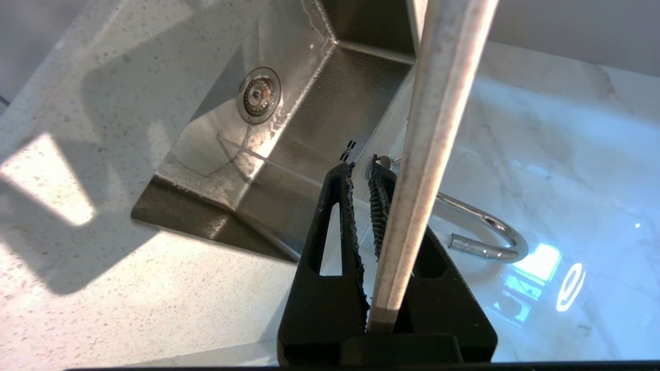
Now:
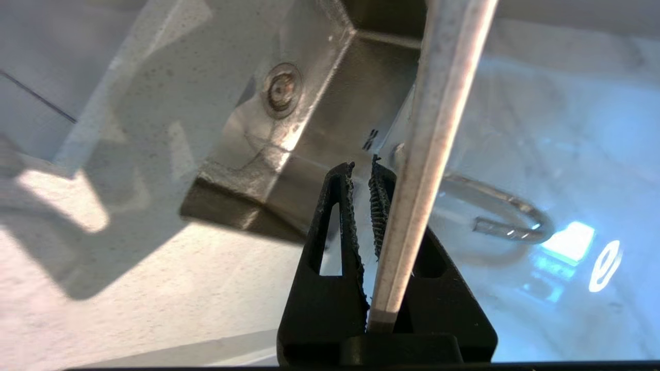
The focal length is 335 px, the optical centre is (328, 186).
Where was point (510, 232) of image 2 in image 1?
[484, 250]
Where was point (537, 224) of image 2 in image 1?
[510, 244]
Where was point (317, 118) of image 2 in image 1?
[295, 125]
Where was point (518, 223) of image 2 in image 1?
[493, 242]
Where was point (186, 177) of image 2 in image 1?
[141, 176]
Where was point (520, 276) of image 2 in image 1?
[492, 294]
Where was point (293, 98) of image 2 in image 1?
[271, 104]
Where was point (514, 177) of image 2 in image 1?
[489, 195]
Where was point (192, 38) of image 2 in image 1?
[154, 23]
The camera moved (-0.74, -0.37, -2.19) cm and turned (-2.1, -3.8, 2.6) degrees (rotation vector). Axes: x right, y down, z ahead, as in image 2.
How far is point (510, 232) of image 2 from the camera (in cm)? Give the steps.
In image 1: (484, 250)
Lens distortion: small
Corrected for the turn = (484, 250) rotated by (2.1, 3.8, -2.6) degrees = (513, 231)
Shift in x = 513 - 510 = 3 px, too small to triangulate
Depth ≈ 46.8 cm
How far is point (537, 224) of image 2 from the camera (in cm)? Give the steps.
In image 1: (510, 244)
Lens distortion: small
Corrected for the turn = (510, 244) rotated by (2.1, 3.8, -2.6) degrees = (541, 224)
Shift in x = 541 - 537 = 4 px, too small to triangulate
Depth ≈ 52.7 cm
